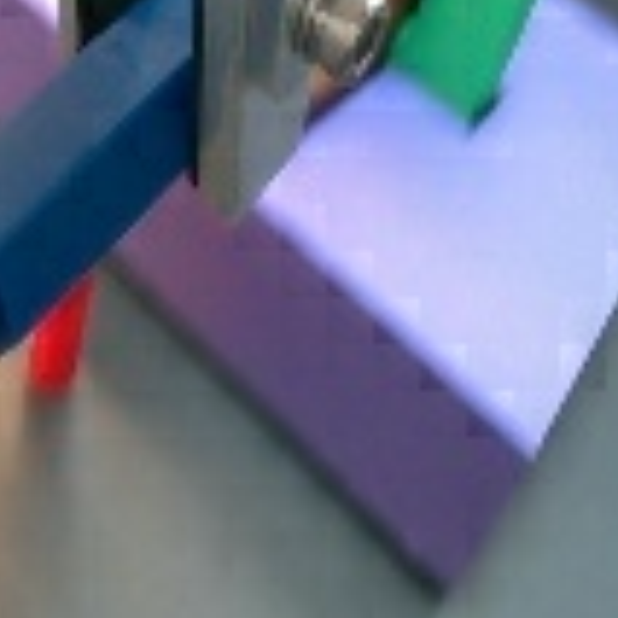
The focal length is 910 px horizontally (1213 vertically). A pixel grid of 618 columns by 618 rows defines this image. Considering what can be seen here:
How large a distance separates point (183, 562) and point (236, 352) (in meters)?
0.059

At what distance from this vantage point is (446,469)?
26.6 centimetres

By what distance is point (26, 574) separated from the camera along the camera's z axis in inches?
9.21

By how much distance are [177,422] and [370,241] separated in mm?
72

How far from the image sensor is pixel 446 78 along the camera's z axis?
34.0cm

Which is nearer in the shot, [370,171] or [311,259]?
[311,259]

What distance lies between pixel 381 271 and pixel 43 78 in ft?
0.414

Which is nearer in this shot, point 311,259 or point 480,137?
point 311,259

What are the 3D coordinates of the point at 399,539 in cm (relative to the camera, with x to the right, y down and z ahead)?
(2.6, 5.2, 28.3)

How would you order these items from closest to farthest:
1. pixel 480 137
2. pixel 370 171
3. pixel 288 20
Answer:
pixel 288 20, pixel 370 171, pixel 480 137

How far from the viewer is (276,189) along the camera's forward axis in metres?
0.277

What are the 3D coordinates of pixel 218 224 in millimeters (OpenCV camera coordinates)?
(-28, -20, 282)

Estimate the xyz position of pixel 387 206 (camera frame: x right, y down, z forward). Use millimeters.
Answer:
(23, -24, 294)

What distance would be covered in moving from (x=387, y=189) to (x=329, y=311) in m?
0.045

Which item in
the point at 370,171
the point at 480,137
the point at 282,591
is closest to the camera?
the point at 282,591

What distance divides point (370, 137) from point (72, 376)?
0.116 m

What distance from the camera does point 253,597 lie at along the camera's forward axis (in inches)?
10.21

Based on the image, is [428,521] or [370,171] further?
[370,171]

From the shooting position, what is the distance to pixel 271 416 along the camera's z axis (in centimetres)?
30.2

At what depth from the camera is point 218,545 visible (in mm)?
264

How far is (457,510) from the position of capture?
0.268 metres

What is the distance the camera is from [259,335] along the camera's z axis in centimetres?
28.7

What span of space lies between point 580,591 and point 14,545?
0.179 metres
